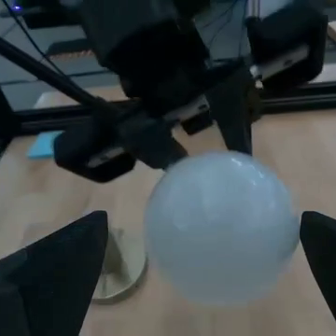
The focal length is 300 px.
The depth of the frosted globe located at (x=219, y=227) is 0.10 m.
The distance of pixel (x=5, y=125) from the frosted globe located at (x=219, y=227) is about 0.61 m.
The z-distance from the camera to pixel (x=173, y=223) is 0.10 m.
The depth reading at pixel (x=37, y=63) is 0.52 m.
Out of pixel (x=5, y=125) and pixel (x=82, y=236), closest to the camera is pixel (x=82, y=236).
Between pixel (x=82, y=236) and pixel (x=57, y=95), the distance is 0.71 m.
